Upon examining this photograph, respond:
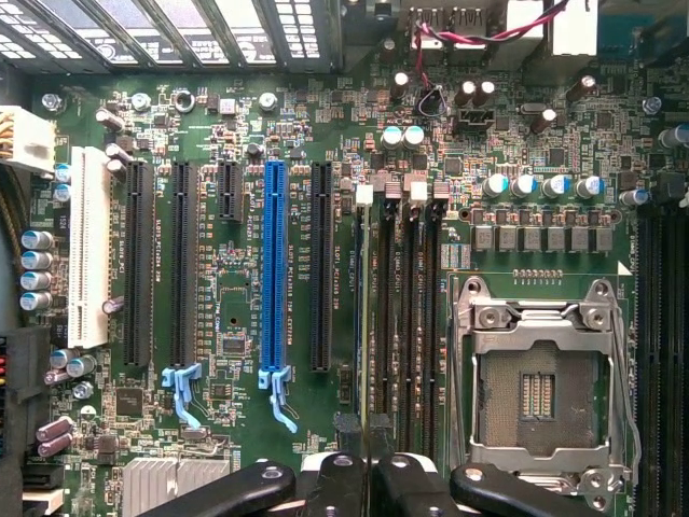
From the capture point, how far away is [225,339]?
0.191m

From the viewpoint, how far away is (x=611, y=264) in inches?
7.38

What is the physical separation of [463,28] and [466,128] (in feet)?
0.132

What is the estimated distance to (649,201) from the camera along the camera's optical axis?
181 millimetres

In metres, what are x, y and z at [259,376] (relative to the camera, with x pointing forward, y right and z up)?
(0.179, -0.036, -0.050)

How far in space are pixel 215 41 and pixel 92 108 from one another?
0.072 meters

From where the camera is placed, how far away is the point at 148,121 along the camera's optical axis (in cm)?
19.4

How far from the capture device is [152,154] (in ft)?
0.636

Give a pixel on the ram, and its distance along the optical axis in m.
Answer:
(359, 322), 0.185 m

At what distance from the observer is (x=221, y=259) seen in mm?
192

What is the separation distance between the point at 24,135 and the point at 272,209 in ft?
0.354

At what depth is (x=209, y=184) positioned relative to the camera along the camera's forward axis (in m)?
0.193

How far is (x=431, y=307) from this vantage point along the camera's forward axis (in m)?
0.187

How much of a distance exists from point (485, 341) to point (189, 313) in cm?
13.0

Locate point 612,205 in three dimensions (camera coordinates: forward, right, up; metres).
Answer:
(0.188, 0.120, 0.024)

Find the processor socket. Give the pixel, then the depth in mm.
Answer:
[536, 378], 185 mm
